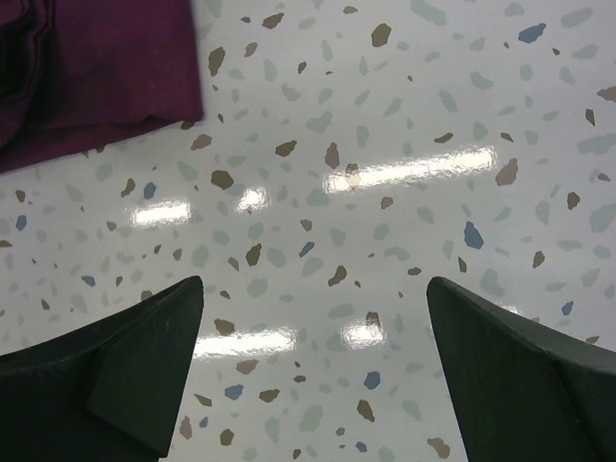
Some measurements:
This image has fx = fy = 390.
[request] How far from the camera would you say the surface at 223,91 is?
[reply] Approximately 34.0 centimetres.
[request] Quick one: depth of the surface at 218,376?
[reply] Approximately 34.1 centimetres.
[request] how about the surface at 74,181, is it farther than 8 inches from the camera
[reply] Yes.
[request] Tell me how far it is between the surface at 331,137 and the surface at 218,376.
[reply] Approximately 22.5 centimetres.
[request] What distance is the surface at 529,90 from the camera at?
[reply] Approximately 28.4 centimetres.
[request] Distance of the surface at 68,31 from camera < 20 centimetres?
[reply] No.
